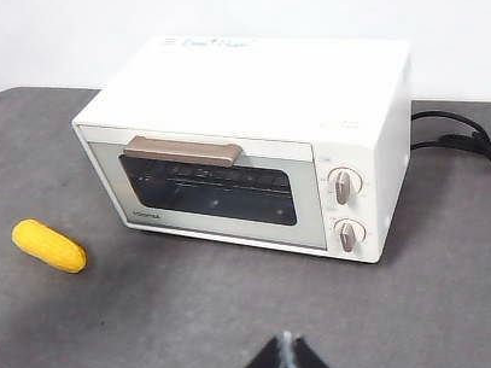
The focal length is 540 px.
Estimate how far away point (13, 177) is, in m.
0.91
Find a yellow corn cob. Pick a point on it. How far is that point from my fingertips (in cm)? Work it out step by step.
Where the fingertips would meet: pixel (290, 349), depth ≈ 13.4 cm
Yellow corn cob: pixel (33, 237), depth ≈ 74.6 cm
Forward = object depth - fingertip depth = 74.6 - 13.4 = 61.2 cm
Right of the fingertips ≈ -35.1 cm
Down from the fingertips ≈ -3.6 cm
Total distance = sqrt(forward^2 + right^2 + down^2) = sqrt(61.2^2 + (-35.1)^2 + (-3.6)^2) = 70.6 cm
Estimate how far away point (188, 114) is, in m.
0.60
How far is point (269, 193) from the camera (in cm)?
62.1
